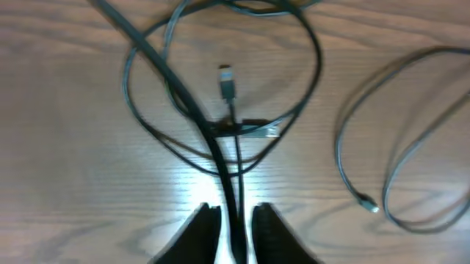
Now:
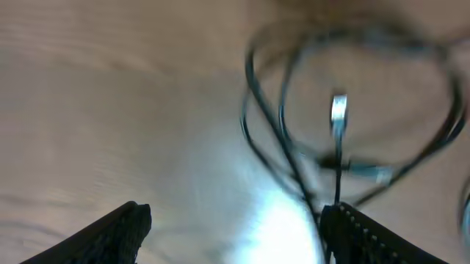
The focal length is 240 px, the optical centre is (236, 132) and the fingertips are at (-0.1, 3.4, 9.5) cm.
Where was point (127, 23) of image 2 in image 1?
out of view
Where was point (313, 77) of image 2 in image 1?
[194, 47]
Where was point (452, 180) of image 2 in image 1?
[325, 123]
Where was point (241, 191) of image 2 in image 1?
[146, 176]
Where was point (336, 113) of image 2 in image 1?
[225, 83]
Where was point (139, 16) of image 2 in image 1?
out of view
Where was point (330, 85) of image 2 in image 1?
[213, 53]
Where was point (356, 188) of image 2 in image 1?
[253, 149]
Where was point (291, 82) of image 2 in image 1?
[171, 47]
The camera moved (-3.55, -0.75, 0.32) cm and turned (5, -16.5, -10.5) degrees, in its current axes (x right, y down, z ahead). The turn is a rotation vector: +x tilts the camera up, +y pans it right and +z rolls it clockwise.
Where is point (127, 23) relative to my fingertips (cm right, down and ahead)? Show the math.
In image 1: out of view, so can't triangulate
Depth ≈ 25.8 cm
Right of the camera ≈ -11.9 cm
Down from the camera ≈ -11.8 cm
From the fingertips = (right, down, depth) − fingertips = (-11.9, -11.8, 25.8) − (-0.1, 3.4, 9.5) = (-11.8, -15.2, 16.3) cm
If I closed now, would that point be between the fingertips? no
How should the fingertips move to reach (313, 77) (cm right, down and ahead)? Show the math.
In image 1: (194, 47)
Lens distortion: small
With the camera's turn undone = (194, 47) rotated by (-5, 16.5, 10.5) degrees = (277, 70)
Disparity in x = 277 − 313 = -36 px
Pixels from centre = 277 − 236 = 41 px
Depth = (focal length × move right − pixels from centre × move ahead) / disparity = (240 × (-3.55) − 41 × 0.32) / (-36) = (-852 − 13.12) / (-36) = -865.12 / (-36) = 24.0 cm
Right of the camera = (x − centre x) × depth / focal length = (313 − 236) × 24.0 / 240 = 7.7 cm
Down from the camera = (y − centre y) × depth / focal length = (77 − 132) × 24.0 / 240 = -5.5 cm
From the fingertips = (right, down, depth) − fingertips = (7.7, -5.5, 24.0) − (-0.1, 3.4, 9.5) = (7.8, -8.9, 14.5) cm
If I closed now, would that point be between the fingertips? no
